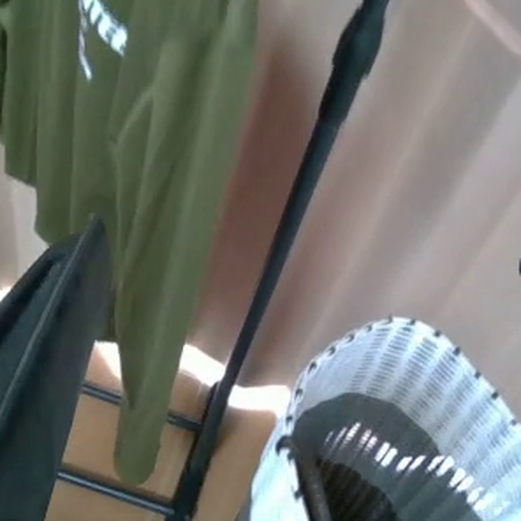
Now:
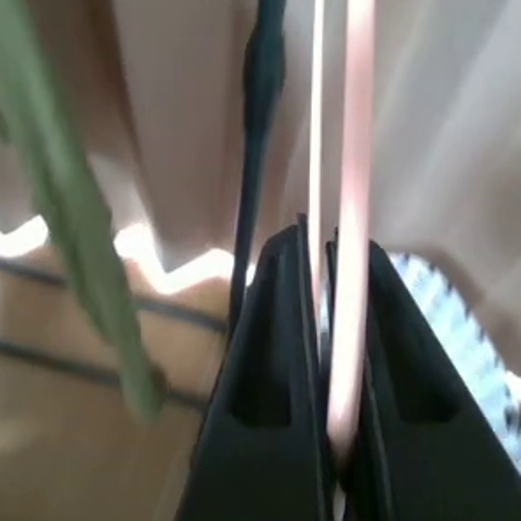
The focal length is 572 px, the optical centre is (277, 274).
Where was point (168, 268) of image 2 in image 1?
hidden
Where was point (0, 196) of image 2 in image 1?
out of view
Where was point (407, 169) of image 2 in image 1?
[417, 234]
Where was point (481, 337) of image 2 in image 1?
[491, 402]
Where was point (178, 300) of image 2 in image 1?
hidden
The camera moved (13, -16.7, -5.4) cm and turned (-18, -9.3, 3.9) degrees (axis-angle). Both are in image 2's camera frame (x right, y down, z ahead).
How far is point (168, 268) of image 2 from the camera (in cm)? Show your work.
In image 1: hidden, so can't triangulate
Estimated depth ≈ 122.3 cm
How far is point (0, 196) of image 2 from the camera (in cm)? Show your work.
In image 1: out of view, so can't triangulate
Estimated depth ≈ 113.4 cm
